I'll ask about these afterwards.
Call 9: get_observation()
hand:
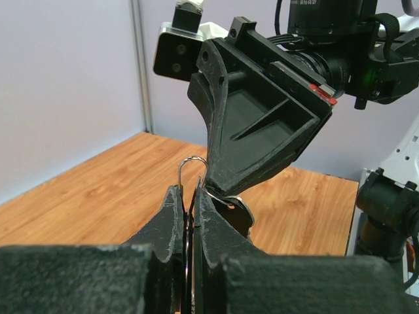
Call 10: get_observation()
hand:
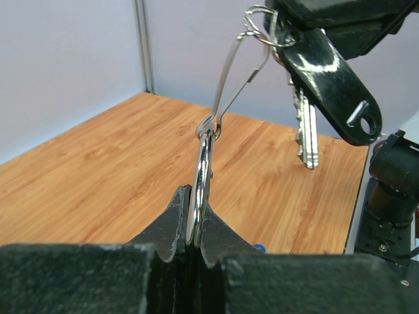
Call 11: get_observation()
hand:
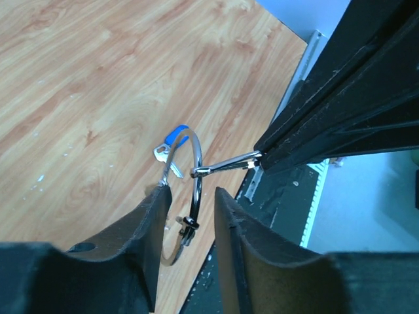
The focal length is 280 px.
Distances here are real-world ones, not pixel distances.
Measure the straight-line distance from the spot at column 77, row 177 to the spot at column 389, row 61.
About 314 millimeters.
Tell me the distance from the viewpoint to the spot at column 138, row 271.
About 70 millimeters.
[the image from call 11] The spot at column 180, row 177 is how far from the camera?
About 378 millimeters.
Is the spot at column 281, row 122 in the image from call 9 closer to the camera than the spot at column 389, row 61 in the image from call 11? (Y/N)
N.
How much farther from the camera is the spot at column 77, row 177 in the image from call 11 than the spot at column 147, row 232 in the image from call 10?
231 millimeters.
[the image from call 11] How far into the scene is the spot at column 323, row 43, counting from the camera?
About 697 millimeters.
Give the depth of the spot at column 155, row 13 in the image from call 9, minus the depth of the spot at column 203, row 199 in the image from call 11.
496 millimeters.
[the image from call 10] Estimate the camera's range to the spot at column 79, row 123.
About 791 millimeters.
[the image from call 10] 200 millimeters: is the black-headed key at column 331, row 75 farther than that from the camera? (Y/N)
N.
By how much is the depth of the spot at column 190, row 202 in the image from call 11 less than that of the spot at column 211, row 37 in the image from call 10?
452 millimeters.
